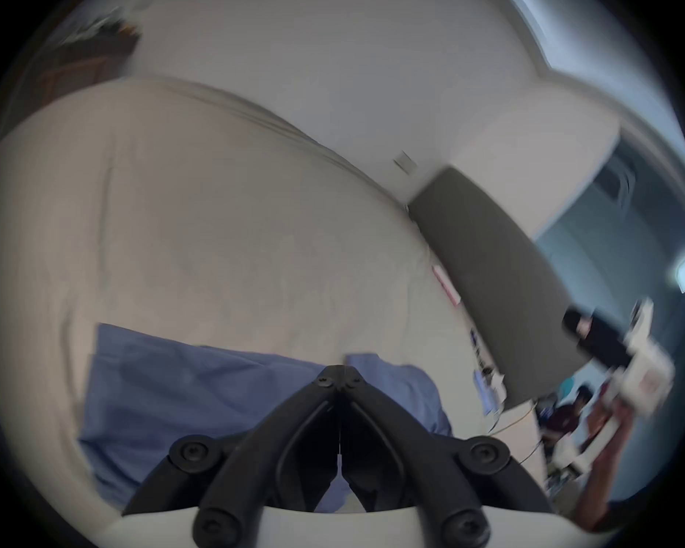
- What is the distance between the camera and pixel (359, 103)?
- 95 cm.
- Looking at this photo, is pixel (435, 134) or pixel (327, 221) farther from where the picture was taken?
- Pixel (435, 134).
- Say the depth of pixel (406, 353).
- 39 cm.
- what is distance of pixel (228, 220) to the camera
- 29 cm.
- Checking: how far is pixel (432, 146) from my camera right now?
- 121 cm.
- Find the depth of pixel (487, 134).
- 109 cm.
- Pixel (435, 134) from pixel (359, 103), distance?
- 57 cm.
